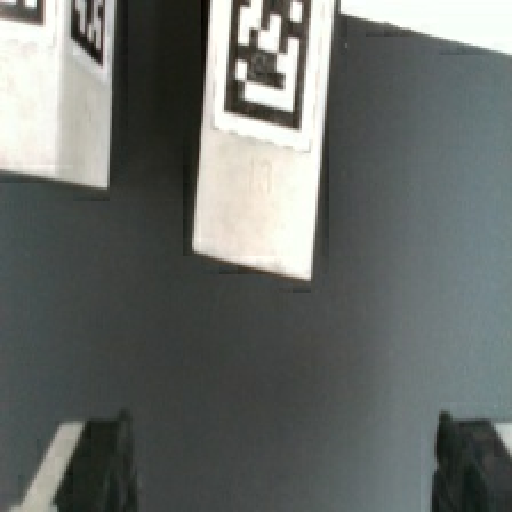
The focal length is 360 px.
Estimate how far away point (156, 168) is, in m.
0.12
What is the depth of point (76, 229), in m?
0.12
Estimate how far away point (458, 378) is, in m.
0.12
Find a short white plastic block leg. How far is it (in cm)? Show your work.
Position in the image: (261, 136)
Edge pixels: (201, 130), (320, 139)
Size in the image = √((320 - 201)² + (139 - 130)²) = 119 px
Physical size ≈ 2.9 cm
Distance = focal length · physical size / size in the image = 360 · 2.9 / 119 = 8.8 cm
